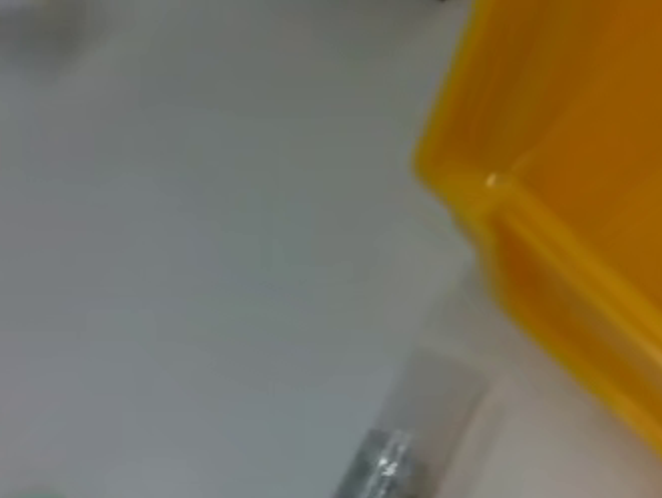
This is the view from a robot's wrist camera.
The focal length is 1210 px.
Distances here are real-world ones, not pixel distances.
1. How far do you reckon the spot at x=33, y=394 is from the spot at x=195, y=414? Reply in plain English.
Measured in 3D, the distance from the spot at x=33, y=394 to the spot at x=195, y=414 is 3.1 centimetres.
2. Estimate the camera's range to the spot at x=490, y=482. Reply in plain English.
The spot at x=490, y=482 is at a depth of 21.7 centimetres.
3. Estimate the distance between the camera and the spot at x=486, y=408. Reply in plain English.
In this image, the depth of the spot at x=486, y=408 is roughly 22.2 centimetres.
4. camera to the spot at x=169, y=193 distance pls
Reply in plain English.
The spot at x=169, y=193 is at a depth of 24.6 centimetres.
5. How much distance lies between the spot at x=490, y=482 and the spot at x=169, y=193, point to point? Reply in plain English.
A string stretched from the spot at x=490, y=482 to the spot at x=169, y=193 would measure 8.5 centimetres.
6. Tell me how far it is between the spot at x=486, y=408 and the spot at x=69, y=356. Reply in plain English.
Measured point to point, the spot at x=486, y=408 and the spot at x=69, y=356 are 8.0 centimetres apart.
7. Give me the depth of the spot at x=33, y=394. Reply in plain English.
The z-distance from the camera to the spot at x=33, y=394 is 23.6 centimetres.
